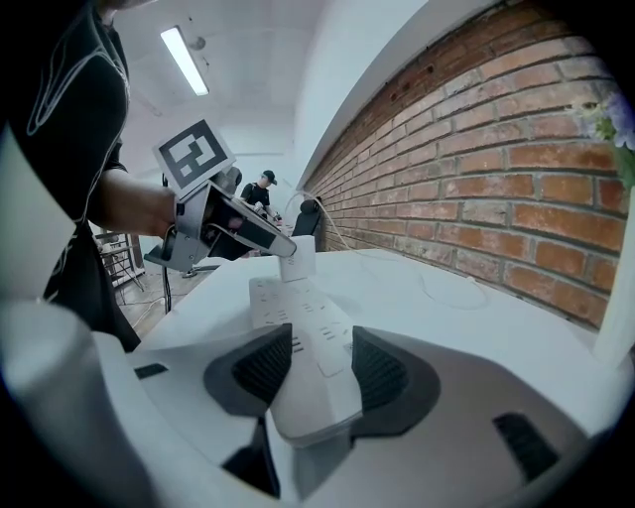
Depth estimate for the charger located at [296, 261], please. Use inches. 8.6 inches
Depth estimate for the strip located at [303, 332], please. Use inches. 5.2 inches
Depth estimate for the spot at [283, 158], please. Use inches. 95.7 inches
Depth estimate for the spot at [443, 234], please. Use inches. 12.9 inches
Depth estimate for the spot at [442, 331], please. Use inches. 5.4 inches
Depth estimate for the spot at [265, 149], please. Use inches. 91.4 inches
